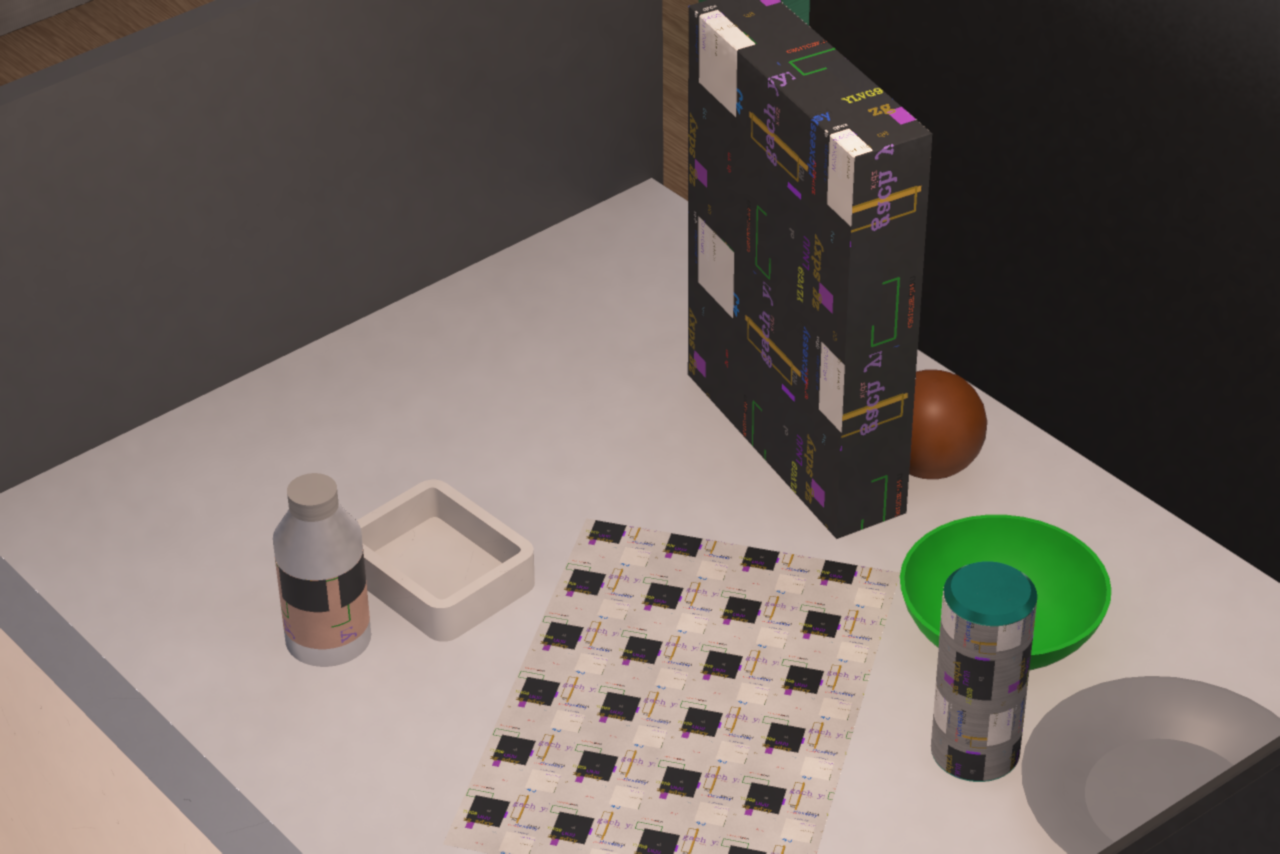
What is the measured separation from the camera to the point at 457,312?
1988 millimetres

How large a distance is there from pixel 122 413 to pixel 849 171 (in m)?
0.559

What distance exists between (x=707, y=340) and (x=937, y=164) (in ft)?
1.150

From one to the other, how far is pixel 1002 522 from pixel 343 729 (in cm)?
43.5

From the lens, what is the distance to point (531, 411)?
74.72 inches

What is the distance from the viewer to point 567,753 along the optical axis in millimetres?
1642

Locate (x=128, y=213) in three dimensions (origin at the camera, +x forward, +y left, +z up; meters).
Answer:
(1.791, 0.333, 0.139)

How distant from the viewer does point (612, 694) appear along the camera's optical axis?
5.515 feet

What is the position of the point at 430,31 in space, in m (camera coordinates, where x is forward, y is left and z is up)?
(1.891, 0.144, 0.272)

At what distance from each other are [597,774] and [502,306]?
0.473 metres

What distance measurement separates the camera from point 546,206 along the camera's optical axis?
205.7 cm

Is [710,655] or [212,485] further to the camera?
[212,485]

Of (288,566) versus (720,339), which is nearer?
(288,566)

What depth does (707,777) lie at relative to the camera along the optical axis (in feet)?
5.335

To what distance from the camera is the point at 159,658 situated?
5.610ft

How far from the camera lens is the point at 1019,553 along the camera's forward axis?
1747 mm

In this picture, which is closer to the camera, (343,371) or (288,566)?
(288,566)

